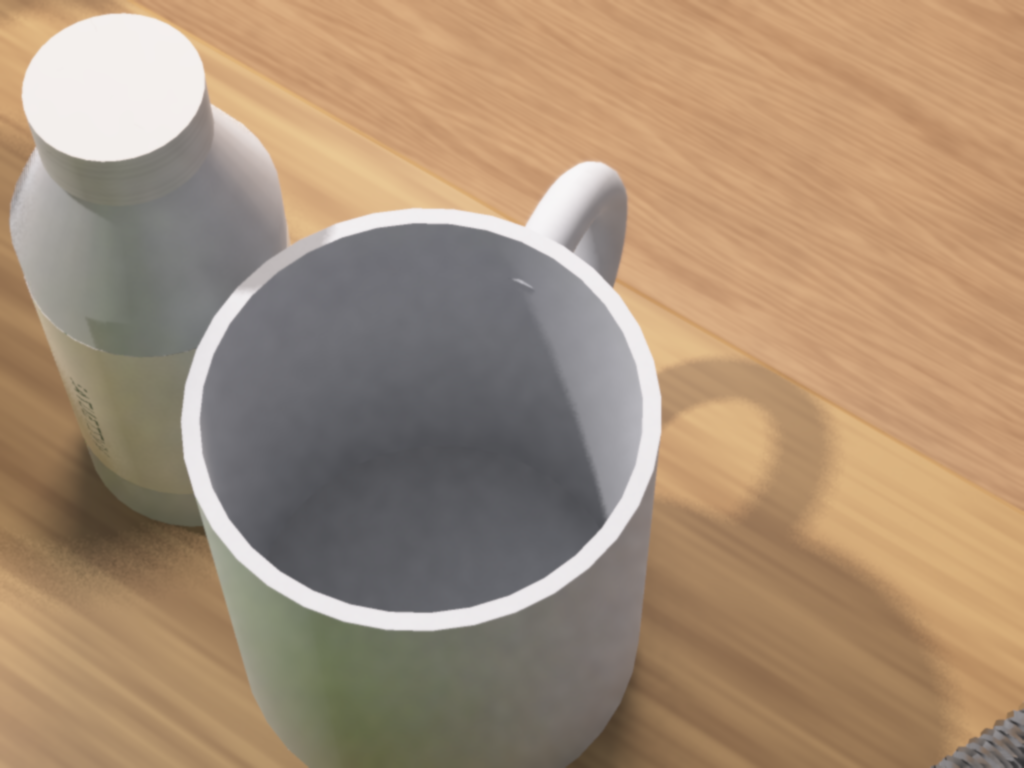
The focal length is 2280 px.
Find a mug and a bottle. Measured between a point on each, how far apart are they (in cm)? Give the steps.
Mug: at (433, 482), depth ~ 46.6 cm
Bottle: at (136, 238), depth ~ 38.5 cm
Offset across the image ~ 6.5 cm
Depth offset = 46.6 - 38.5 = 8.1 cm
Straight-line distance = sqrt(offset across the image**2 + depth offset**2) = sqrt(6.5**2 + 8.1**2) = 10.4 cm
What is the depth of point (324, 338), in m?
0.420
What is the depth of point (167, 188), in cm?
37.9
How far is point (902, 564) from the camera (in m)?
0.460
